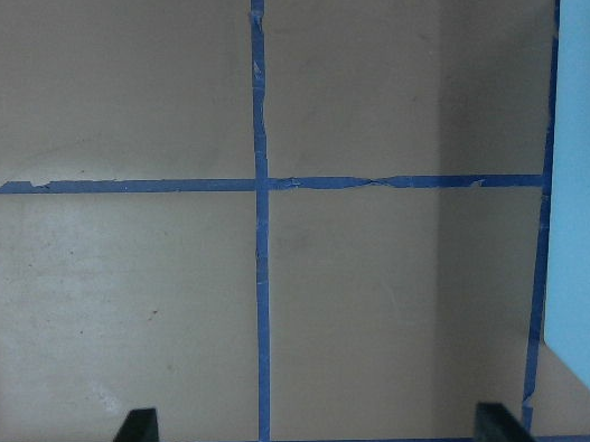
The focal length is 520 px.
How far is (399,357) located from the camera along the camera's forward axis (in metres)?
0.462

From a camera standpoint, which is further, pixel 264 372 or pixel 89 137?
pixel 264 372

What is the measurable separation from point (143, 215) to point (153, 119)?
80mm

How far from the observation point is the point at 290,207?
436 millimetres

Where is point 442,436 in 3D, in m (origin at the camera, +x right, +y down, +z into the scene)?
(0.135, 0.198, 0.477)

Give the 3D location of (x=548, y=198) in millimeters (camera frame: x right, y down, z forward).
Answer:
(211, -19, 444)

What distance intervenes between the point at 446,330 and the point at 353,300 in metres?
0.087

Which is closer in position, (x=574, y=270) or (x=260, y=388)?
(x=574, y=270)

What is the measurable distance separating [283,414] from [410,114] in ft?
0.931

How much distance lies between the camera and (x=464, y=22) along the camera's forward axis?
0.417m

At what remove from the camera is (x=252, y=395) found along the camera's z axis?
463mm

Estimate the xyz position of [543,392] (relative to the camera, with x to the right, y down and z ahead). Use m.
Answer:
(0.223, 0.154, 0.474)

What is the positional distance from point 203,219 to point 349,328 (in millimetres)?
158

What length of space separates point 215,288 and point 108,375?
0.127 metres

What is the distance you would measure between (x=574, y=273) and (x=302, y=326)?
21.9cm

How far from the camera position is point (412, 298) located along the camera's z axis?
17.86 inches

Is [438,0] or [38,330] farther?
[38,330]

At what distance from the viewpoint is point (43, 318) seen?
0.444 meters

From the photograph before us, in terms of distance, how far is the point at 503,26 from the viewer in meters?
0.418

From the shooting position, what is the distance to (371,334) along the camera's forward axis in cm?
45.8

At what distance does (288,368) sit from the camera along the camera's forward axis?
460 millimetres
